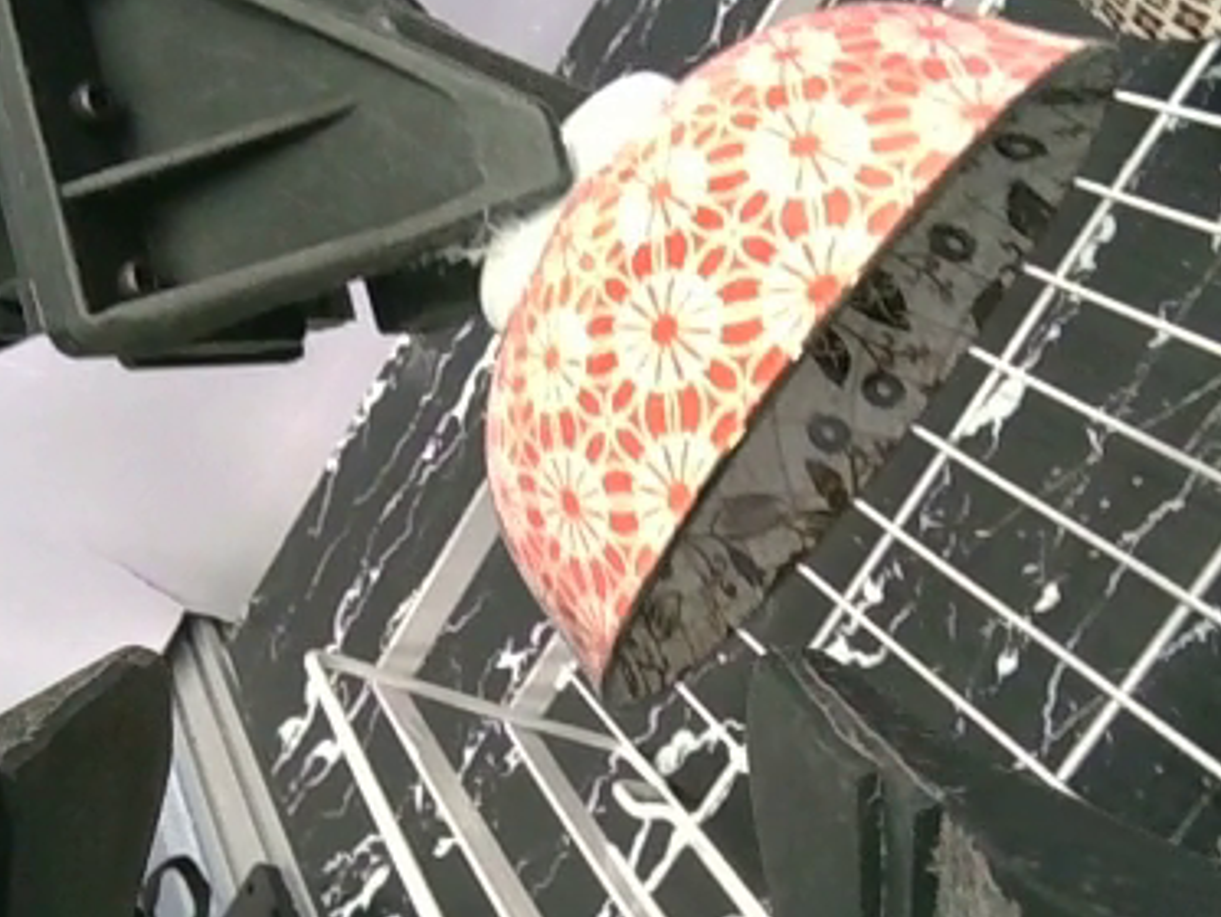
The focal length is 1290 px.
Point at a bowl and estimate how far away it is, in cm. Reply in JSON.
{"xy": [757, 296], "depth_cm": 14.3}
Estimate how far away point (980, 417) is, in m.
0.405
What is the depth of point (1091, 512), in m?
0.365
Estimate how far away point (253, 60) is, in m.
0.197
